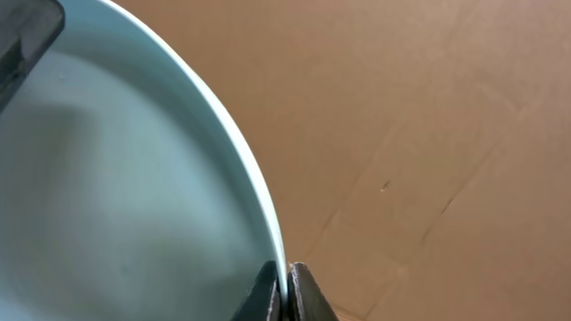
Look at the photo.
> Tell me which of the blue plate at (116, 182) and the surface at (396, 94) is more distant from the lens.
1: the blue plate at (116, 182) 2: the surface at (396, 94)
2
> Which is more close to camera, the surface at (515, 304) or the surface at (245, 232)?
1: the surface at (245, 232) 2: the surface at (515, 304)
1
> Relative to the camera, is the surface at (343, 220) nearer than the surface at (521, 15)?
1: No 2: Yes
1
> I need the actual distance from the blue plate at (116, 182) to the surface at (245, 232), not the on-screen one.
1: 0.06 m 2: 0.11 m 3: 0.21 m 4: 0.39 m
1
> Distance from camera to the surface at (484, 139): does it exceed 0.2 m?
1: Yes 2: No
1
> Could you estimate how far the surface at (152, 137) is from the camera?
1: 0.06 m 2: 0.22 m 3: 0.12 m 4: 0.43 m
3
